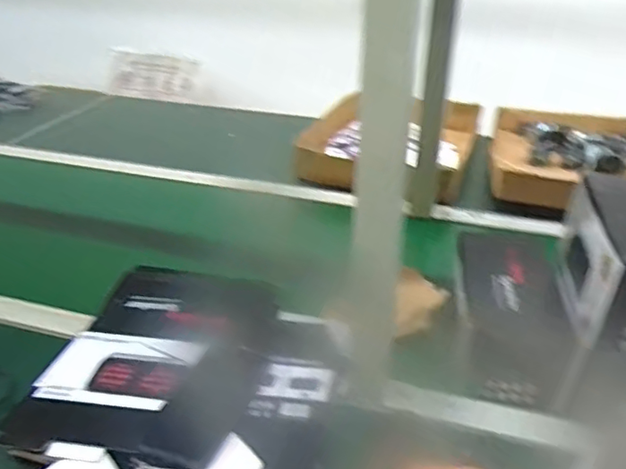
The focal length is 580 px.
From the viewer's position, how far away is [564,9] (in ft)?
5.532

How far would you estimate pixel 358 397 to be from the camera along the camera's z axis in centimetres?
60.1

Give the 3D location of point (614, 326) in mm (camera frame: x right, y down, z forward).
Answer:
(287, 87, 553)

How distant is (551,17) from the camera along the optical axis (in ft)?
5.559

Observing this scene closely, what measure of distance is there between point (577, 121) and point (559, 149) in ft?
0.615

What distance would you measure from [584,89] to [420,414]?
1.541 meters

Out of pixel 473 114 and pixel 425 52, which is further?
pixel 473 114

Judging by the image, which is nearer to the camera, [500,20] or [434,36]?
[434,36]

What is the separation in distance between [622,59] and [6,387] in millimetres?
1834

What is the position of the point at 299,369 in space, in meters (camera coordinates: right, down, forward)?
(-0.014, 0.141, 0.610)

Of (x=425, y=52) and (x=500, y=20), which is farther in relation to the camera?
(x=500, y=20)

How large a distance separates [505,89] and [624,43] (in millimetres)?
370

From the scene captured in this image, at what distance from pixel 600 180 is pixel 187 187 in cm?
98.5

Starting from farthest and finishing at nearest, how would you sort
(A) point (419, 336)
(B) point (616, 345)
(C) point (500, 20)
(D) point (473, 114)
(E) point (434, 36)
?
(C) point (500, 20), (D) point (473, 114), (E) point (434, 36), (A) point (419, 336), (B) point (616, 345)

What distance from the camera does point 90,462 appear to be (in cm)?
52.2

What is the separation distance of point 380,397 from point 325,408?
0.064 metres

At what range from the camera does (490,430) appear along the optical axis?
1.925ft

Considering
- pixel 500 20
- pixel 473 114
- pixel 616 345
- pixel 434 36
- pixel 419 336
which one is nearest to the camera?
pixel 616 345

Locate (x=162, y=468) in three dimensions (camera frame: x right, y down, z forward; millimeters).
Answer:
(-131, 204, 508)

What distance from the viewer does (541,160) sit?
121.3cm

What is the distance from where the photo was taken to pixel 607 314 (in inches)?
21.55

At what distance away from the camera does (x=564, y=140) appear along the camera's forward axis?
4.094 feet

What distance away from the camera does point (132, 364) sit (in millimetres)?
634
